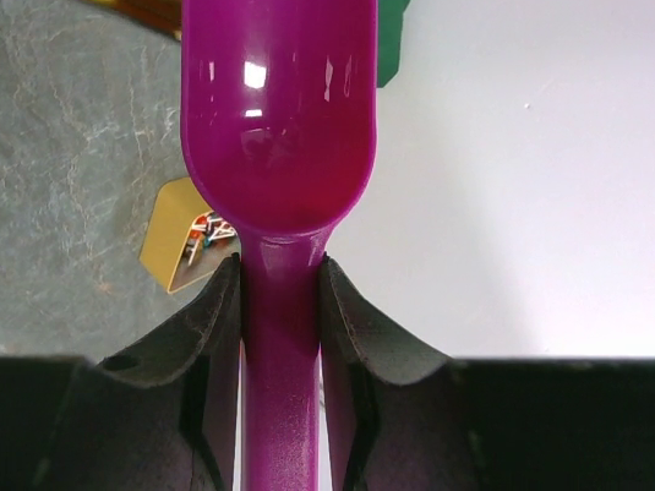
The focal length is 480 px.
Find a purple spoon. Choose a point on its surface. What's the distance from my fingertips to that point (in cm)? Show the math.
Where the fingertips would meet: pixel (281, 265), depth ≈ 14.9 cm
Purple spoon: pixel (280, 20), depth ≈ 12.3 cm
Forward = object depth - fingertip depth = 12.3 - 14.9 = -2.6 cm
Right of the fingertips ≈ 0.0 cm
Down from the fingertips ≈ -6.6 cm
Distance = √(forward² + right² + down²) = √((-2.6)² + 0.0² + (-6.6)²) = 7.1 cm
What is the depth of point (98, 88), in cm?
32.7
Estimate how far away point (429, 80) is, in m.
0.577
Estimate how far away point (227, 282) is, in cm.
11.7
